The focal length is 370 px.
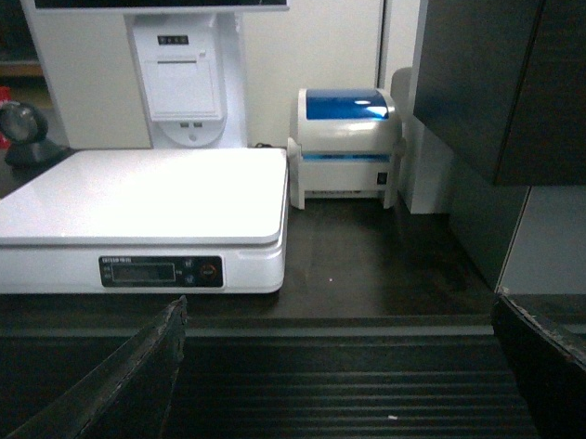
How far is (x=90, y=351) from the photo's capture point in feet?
1.324

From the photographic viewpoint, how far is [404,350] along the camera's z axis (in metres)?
0.408

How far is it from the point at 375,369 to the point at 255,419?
18.2 cm

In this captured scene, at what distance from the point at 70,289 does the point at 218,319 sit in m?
0.167

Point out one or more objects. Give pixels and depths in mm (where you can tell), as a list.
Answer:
- white-and-blue printer (345, 145): 569 mm
- black checkout (368, 256): 506 mm
- dark cabinet (488, 88): 310 mm
- white scale (146, 194)

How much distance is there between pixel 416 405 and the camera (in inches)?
16.82

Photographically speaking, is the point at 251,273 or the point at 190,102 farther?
the point at 190,102

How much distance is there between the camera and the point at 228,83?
652 millimetres

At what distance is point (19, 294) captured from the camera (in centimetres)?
43.3

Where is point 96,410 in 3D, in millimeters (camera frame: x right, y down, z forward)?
(-34, 33, 64)

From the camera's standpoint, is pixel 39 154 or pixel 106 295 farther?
pixel 39 154

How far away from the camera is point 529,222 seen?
14.44 inches

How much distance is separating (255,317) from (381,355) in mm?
146

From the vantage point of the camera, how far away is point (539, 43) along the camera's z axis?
256mm

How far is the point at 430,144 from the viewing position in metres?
0.546

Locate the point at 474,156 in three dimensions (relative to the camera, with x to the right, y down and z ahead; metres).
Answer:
(0.170, -0.059, 0.347)

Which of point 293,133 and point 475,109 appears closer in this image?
point 475,109

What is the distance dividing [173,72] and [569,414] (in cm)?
64.9
